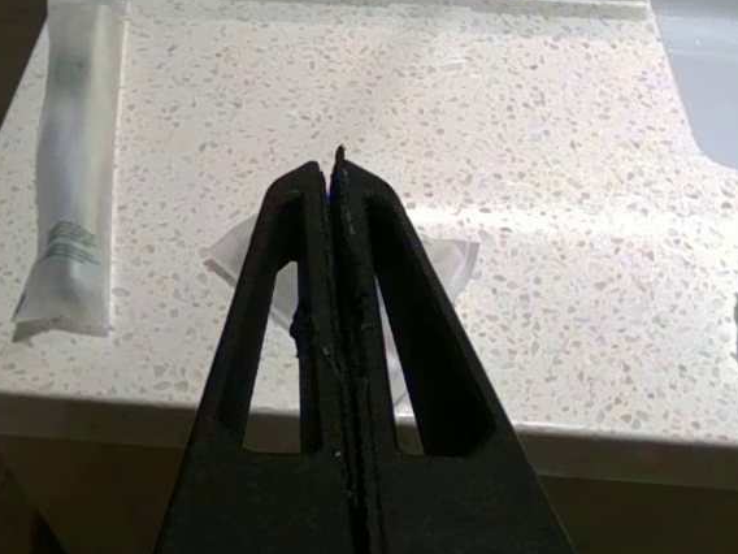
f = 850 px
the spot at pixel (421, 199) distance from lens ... 0.359 meters
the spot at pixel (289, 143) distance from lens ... 0.373 meters
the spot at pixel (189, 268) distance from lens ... 0.329 meters
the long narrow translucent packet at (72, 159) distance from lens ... 0.338 meters
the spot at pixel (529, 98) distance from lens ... 0.401 meters
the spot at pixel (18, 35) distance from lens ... 0.532 meters
